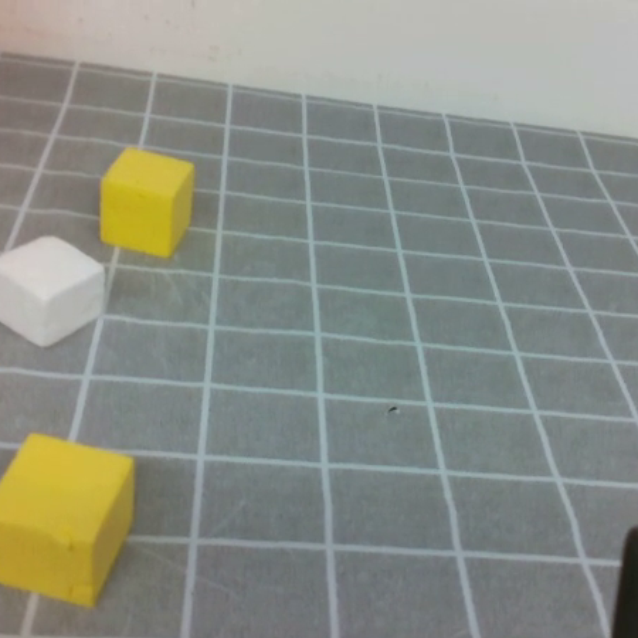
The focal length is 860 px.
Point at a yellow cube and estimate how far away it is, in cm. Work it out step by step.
Position in the image: (56, 518)
Opposite edges: (36, 590), (74, 444)
Size in the image = √((74 − 36)² + (590 − 444)²) = 151 px
Real size ≈ 4.7 cm
Distance = focal length × real size / size in the image = 860 × 4.7 / 151 = 26.8 cm
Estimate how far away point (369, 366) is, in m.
0.39
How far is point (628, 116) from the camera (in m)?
0.64
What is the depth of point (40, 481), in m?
0.27
